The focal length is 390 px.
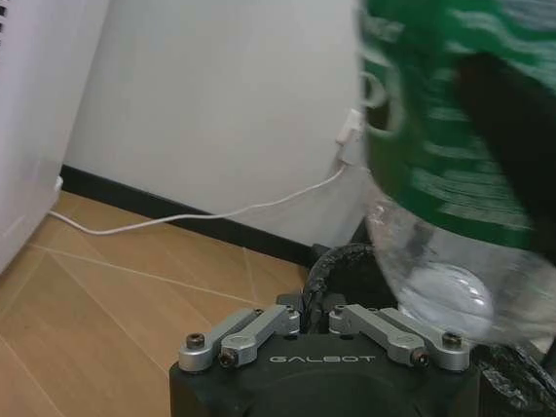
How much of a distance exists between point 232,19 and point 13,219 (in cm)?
56.2

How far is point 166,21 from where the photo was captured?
777mm

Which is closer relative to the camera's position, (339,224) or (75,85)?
(75,85)

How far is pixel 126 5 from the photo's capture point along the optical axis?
0.754 metres

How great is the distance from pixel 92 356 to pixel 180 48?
601 mm

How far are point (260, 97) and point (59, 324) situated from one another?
59.0 centimetres

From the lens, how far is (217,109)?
0.866 metres

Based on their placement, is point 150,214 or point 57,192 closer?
point 57,192

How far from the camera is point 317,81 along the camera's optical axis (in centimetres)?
87.9

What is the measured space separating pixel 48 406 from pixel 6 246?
0.201m

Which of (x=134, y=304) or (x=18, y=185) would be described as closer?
(x=18, y=185)

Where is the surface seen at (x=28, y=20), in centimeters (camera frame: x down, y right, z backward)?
(-16.5, -21.9, -34.4)

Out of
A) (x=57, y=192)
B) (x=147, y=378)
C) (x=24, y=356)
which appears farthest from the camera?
(x=57, y=192)

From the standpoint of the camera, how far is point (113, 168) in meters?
0.880

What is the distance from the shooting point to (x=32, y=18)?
0.346 metres

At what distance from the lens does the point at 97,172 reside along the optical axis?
878 millimetres

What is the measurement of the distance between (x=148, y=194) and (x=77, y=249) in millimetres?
235

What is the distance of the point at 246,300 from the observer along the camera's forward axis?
81.0 cm

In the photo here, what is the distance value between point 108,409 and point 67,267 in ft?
0.936

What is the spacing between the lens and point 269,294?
871 mm

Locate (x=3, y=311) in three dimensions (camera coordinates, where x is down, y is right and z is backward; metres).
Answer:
(0.140, -0.374, -0.531)

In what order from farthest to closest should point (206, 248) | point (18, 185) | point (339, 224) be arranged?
point (339, 224) > point (206, 248) > point (18, 185)

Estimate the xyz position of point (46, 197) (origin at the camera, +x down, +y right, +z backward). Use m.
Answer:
(-0.017, -0.367, -0.619)
